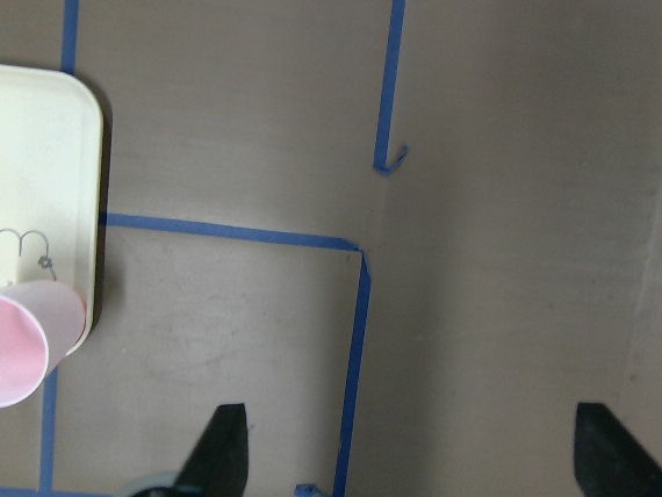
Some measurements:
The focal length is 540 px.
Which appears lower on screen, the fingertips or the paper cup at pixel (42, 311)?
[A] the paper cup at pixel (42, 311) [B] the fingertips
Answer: [B]
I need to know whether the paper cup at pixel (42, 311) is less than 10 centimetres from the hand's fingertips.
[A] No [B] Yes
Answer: [A]
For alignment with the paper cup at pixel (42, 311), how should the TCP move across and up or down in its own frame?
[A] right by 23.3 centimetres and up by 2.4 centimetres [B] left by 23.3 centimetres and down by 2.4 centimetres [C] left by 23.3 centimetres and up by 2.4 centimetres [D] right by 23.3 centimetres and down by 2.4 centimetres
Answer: [B]
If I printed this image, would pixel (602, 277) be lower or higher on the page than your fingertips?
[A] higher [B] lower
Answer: [A]
